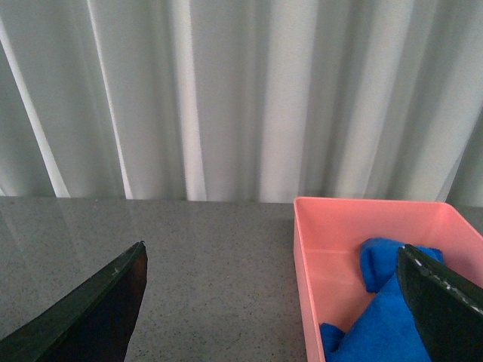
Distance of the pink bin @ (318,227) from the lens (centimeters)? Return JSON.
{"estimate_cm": 51.2}
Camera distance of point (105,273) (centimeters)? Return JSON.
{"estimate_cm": 8.2}
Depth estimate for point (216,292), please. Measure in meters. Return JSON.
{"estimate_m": 0.451}
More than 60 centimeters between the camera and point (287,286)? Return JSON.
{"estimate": false}
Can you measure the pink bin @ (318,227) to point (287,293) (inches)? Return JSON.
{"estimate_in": 5.0}
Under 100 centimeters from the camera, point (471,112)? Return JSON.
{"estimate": true}
